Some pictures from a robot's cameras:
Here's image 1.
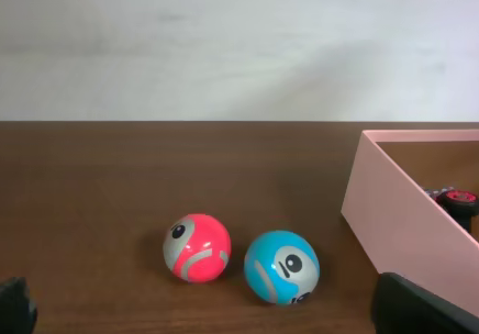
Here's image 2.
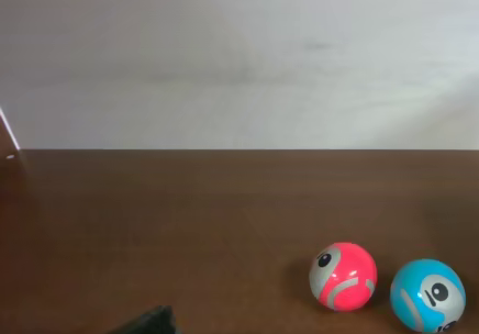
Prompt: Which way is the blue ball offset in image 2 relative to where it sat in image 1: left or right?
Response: right

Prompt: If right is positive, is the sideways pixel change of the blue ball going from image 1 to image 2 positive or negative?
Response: positive

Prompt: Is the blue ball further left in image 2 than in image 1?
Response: no

